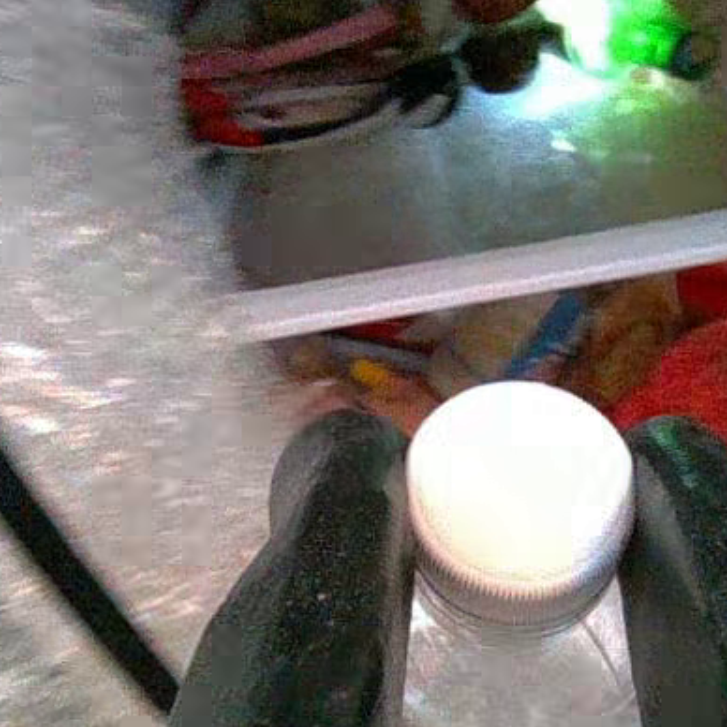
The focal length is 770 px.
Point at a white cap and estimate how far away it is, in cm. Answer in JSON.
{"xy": [519, 497], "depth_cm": 8.7}
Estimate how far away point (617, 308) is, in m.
0.392
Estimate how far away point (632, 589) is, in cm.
8.9
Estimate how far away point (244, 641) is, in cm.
6.2
